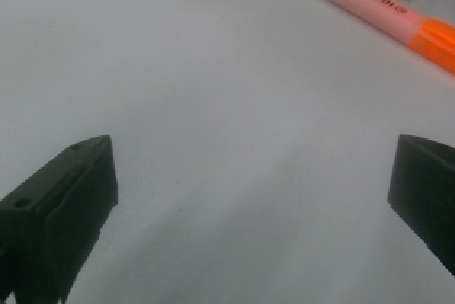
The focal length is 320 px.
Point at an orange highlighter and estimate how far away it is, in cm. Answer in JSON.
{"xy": [435, 38], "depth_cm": 19.1}
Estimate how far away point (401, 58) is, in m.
0.199
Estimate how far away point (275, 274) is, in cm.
12.1
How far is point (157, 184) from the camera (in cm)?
14.1
